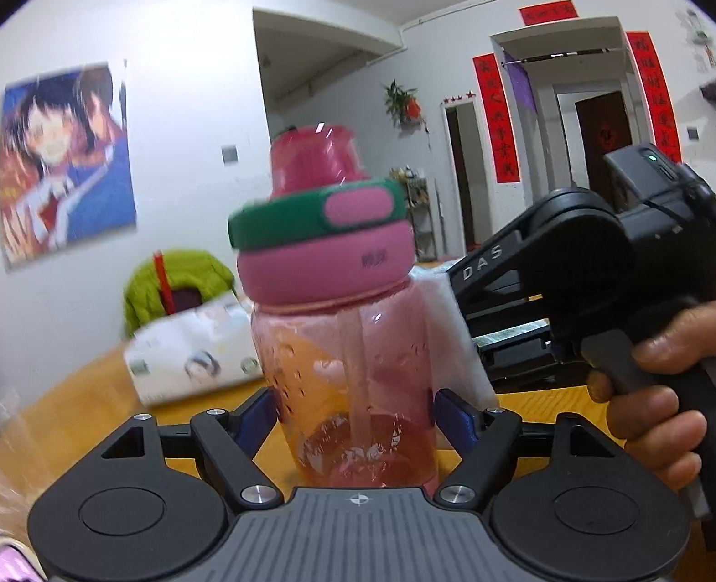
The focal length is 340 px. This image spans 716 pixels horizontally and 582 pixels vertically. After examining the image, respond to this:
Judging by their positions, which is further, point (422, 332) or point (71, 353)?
point (71, 353)

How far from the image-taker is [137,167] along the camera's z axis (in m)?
1.290

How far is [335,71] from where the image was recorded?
3220 millimetres

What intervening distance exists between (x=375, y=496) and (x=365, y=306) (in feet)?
0.197

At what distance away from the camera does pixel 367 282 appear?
0.104m

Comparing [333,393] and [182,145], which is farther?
[182,145]

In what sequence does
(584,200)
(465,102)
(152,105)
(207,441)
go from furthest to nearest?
(465,102)
(152,105)
(584,200)
(207,441)

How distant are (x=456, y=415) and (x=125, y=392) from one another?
1.466ft

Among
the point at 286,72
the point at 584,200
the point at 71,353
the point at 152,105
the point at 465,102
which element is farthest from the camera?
the point at 286,72

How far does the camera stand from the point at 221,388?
34.6cm

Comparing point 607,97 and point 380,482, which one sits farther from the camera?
point 607,97

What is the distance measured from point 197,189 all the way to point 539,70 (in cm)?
362.5

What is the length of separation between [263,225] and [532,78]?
163.41 inches

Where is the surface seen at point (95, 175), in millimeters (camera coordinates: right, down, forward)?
(-1196, -550, 1137)

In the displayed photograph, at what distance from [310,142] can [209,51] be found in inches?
81.16

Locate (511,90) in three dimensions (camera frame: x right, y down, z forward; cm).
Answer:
(129.1, -174.1, 231.6)

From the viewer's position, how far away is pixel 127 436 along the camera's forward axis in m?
0.074

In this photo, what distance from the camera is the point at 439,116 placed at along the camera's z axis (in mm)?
2689

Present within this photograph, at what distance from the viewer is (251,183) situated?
1.756m

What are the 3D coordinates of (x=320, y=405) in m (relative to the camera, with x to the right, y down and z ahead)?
(-0.013, 0.039, 0.112)

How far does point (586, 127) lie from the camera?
10.220 feet

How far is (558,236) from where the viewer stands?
0.102m

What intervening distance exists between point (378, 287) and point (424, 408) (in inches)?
2.03
